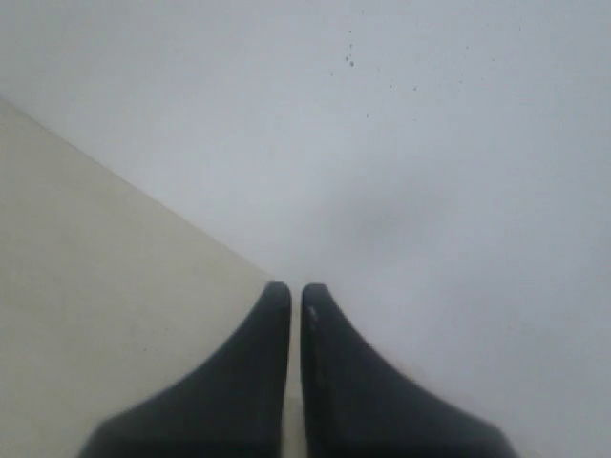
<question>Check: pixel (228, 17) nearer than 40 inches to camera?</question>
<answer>yes</answer>
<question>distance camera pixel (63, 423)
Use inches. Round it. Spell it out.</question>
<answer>thirteen inches</answer>
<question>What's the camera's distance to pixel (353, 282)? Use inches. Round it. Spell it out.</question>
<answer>twenty-eight inches</answer>
